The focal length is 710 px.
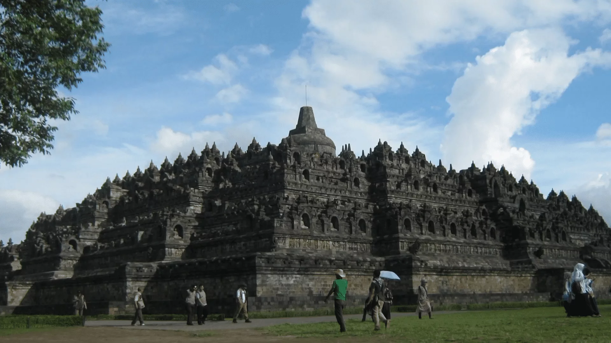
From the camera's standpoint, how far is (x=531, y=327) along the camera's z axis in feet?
81.1

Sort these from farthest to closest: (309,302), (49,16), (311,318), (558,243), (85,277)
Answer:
(558,243)
(85,277)
(309,302)
(311,318)
(49,16)

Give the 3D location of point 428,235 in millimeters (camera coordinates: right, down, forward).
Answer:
(10686, 5584, 61406)

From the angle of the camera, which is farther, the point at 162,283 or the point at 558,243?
the point at 558,243

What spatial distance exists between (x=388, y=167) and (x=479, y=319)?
38.1 m

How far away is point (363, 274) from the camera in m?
53.0

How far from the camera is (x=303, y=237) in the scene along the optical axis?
55188mm

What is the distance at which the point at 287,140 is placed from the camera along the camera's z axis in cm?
6894

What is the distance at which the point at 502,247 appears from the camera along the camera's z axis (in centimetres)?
6775

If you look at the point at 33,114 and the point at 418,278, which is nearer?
the point at 33,114

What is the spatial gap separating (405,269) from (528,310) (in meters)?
12.6

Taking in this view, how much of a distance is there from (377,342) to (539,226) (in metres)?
52.1

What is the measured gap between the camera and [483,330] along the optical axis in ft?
81.2

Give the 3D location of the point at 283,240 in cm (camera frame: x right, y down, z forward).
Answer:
(-169, 526, 5412)

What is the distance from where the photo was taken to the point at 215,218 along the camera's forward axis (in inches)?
2468

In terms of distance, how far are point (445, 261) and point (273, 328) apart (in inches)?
1290

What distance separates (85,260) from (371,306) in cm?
4935

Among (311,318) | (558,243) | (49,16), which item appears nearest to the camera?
(49,16)

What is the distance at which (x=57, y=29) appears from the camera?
28.8m

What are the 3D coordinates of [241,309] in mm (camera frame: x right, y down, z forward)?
(-3512, 7591, 38812)

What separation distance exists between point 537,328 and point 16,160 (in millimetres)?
22162

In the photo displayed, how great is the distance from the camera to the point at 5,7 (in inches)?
1091

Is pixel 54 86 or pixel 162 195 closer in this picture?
pixel 54 86
